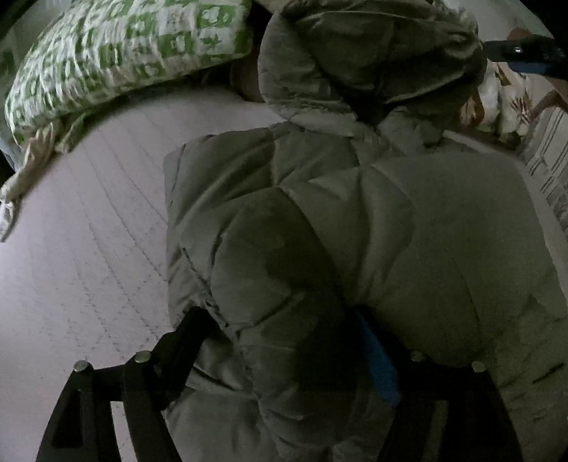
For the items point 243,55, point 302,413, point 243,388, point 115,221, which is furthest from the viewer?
point 243,55

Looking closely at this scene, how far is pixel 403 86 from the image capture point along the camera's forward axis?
0.727 feet

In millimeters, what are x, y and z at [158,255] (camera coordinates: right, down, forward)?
(-107, 20, 179)

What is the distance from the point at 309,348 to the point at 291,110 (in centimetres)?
25.0

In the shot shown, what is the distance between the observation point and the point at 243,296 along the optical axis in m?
0.083

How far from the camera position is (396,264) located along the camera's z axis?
0.113m

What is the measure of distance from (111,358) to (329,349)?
0.162 meters

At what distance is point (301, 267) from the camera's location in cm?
9.6

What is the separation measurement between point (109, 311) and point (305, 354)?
166mm

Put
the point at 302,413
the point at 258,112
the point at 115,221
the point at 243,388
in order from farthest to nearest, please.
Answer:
the point at 258,112, the point at 115,221, the point at 243,388, the point at 302,413

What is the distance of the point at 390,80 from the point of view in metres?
0.218

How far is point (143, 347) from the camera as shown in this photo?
0.133 m

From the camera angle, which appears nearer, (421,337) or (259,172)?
(421,337)

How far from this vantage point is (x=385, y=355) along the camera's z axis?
0.070 meters

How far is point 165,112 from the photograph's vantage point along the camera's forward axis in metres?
0.294

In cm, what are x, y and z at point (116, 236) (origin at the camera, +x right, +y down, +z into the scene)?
(-16.0, 0.3, 18.3)

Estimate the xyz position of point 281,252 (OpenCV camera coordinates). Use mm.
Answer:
(-1, 9, 95)

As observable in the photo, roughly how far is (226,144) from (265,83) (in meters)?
0.137

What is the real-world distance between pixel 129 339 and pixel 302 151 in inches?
7.78

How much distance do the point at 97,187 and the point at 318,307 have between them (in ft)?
0.920

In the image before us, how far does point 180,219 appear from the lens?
0.132 metres

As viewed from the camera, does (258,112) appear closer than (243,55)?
No

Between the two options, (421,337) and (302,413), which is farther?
(421,337)
